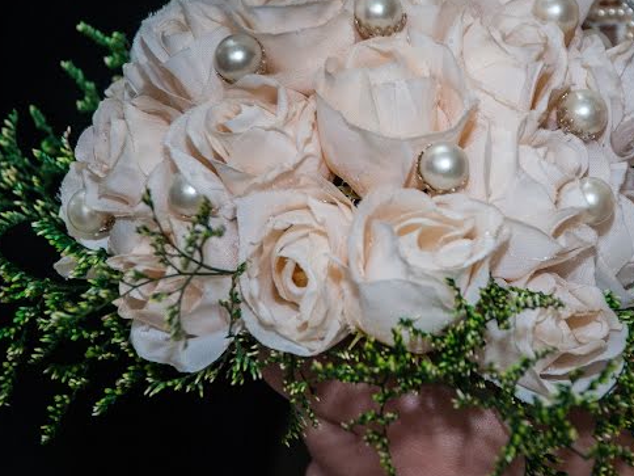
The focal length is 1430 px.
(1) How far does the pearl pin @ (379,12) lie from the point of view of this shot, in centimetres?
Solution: I'd say 34.6 centimetres.
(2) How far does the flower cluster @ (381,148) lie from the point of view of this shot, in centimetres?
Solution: I'd say 32.5 centimetres.
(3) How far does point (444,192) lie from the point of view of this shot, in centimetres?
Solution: I'd say 33.1 centimetres.
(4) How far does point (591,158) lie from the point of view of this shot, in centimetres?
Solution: I'd say 35.7 centimetres.
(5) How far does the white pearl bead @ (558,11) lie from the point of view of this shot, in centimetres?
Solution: I'd say 36.5 centimetres.
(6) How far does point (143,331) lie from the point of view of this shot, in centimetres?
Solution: I'd say 34.9 centimetres.
